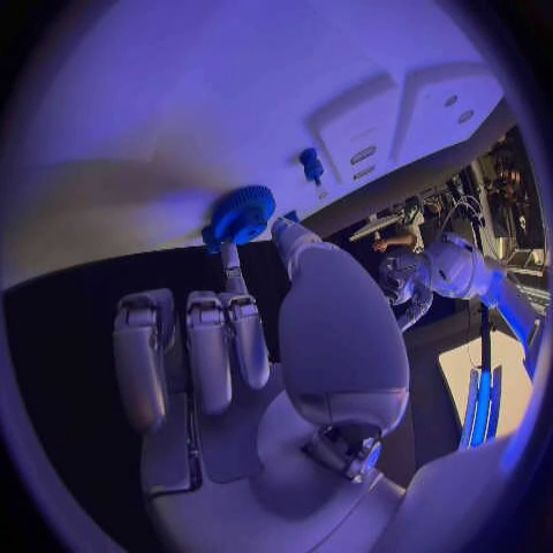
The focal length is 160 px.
What's the z-distance of the surface at (219, 182) from the camera?
[A] 9.3 cm [B] 1.6 cm [C] 2.9 cm [D] 5.2 cm

A

Of the surface at (212, 151) and the surface at (194, 239), which one is farther from the camera?
[A] the surface at (212, 151) [B] the surface at (194, 239)

B

Can you tell me which is farther away, the surface at (294, 120) or the surface at (196, 219)?
[A] the surface at (294, 120) [B] the surface at (196, 219)

B

